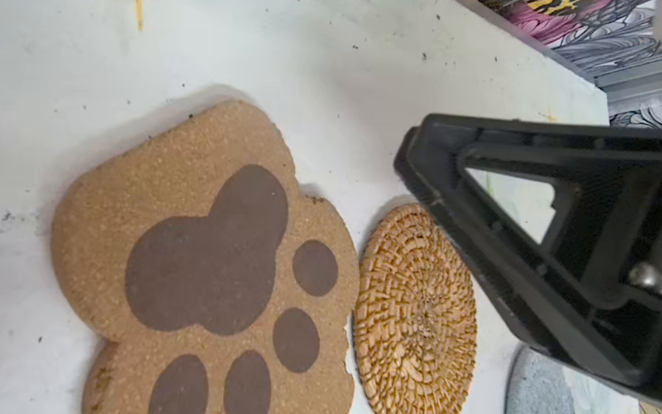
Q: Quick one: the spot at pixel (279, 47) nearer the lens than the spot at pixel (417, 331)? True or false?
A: true
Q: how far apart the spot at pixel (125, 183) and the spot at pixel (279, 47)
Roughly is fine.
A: approx. 9 centimetres
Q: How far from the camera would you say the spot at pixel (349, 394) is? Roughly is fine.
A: approx. 20 centimetres
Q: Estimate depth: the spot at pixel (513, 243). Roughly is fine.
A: approx. 15 centimetres
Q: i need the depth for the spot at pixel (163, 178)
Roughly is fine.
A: approx. 14 centimetres
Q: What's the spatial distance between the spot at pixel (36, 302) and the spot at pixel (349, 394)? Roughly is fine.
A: approx. 12 centimetres
